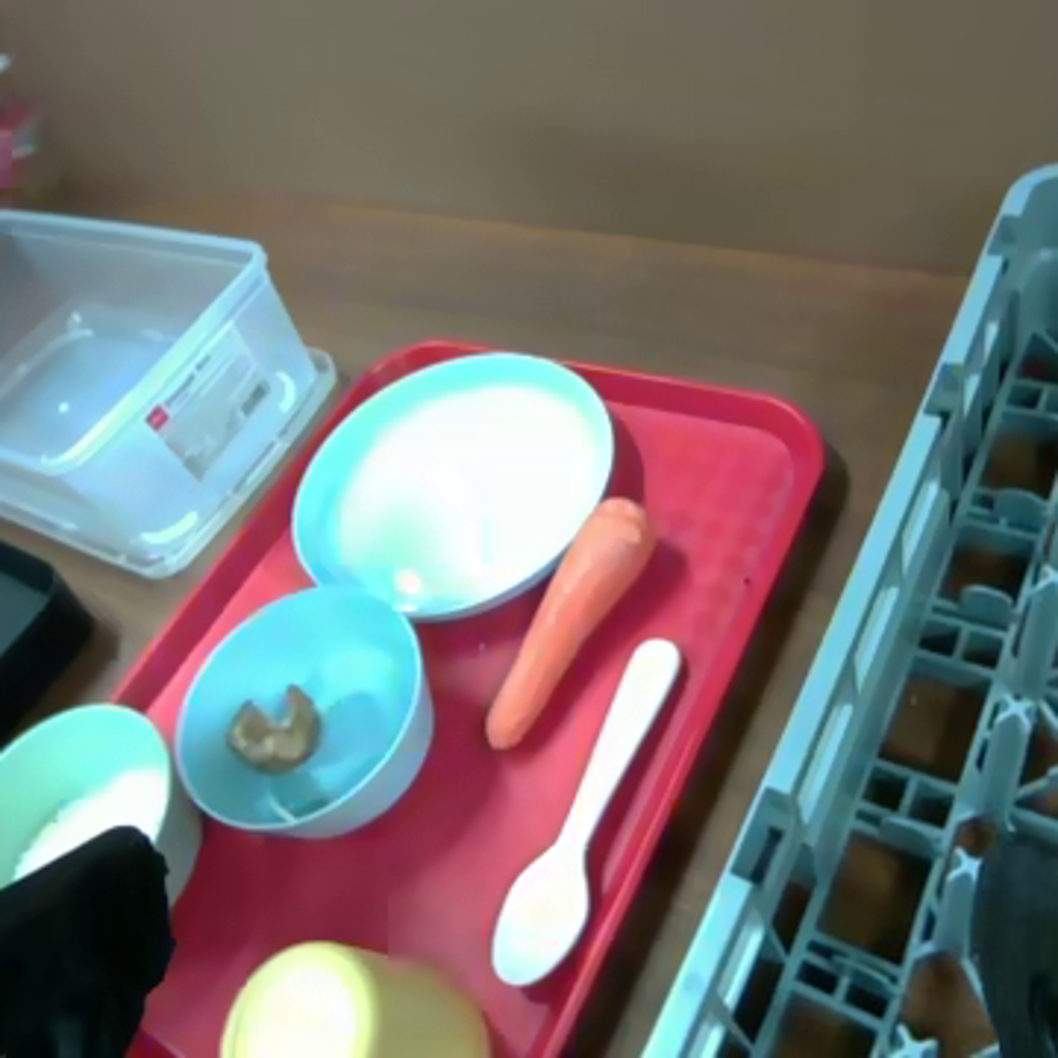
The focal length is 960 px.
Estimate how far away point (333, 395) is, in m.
0.626
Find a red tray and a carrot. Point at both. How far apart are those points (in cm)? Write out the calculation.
Red tray: pixel (395, 886), depth ~ 40.8 cm
Carrot: pixel (612, 548), depth ~ 44.6 cm
Gap in the image plane ~ 17.3 cm
Depth gap = 44.6 - 40.8 = 3.8 cm
Straight-line distance = sqrt(gap in the image plane**2 + depth gap**2) = sqrt(17.3**2 + 3.8**2) = 17.7 cm
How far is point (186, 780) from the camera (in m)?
0.419
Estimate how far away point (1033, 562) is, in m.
0.402
